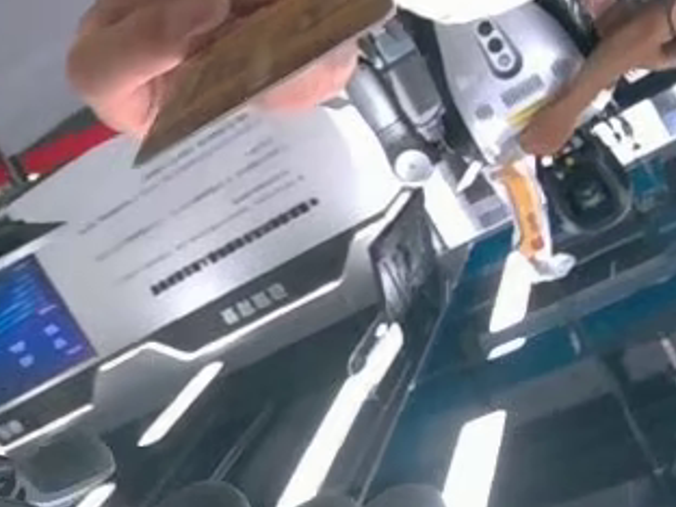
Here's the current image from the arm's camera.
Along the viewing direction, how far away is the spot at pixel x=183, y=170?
Roughly 914.0 cm from the viewpoint.

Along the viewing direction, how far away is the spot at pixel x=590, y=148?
That's 242.6 cm.

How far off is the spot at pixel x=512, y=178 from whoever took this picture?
Estimated at 236.1 cm.

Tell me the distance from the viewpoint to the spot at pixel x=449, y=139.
Around 234.5 cm.

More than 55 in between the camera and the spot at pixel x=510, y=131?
Yes

